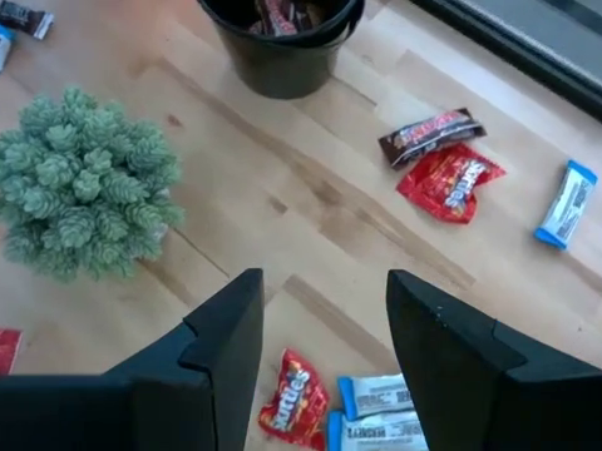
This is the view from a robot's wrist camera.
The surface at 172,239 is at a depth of 38.9 centimetres.
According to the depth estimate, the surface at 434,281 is 37.4 centimetres from the camera.
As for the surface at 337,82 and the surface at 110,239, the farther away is the surface at 337,82.
